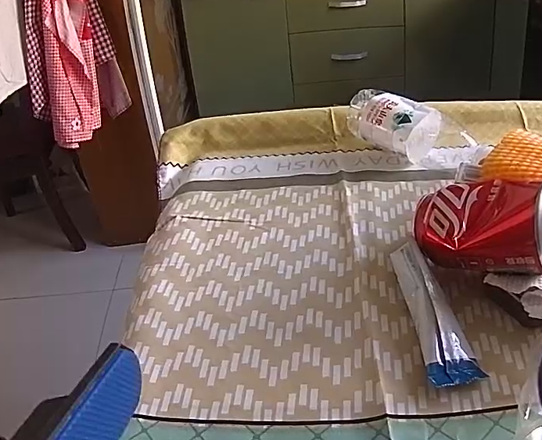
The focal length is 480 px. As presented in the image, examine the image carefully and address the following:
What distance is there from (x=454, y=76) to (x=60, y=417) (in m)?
2.056

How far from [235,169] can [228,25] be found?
4.567 ft

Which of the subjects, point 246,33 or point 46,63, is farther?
point 246,33

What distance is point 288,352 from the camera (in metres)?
0.321

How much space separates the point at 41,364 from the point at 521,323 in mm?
1315

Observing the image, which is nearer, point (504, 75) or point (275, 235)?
point (275, 235)

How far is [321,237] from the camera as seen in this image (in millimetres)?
418

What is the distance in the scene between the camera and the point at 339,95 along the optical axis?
6.299 ft

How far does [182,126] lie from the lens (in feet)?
1.958

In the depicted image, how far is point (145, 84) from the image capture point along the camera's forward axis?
1291mm

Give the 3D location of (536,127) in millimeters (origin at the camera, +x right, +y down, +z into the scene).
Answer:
(329, -117, 527)

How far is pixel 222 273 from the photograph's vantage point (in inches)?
15.64

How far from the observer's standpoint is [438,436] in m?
0.248

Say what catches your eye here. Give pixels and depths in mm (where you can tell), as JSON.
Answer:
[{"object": "clothed table", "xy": [263, 297], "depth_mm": 367}, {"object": "crushed clear bottle", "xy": [401, 121]}, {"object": "dented red can", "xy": [488, 223], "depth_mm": 313}]

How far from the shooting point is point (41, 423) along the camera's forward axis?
0.081m

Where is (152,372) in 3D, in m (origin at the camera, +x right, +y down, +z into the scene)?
(-0.085, 0.106, 0.320)

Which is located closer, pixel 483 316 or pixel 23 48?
pixel 483 316

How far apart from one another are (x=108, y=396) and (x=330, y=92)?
1916 millimetres
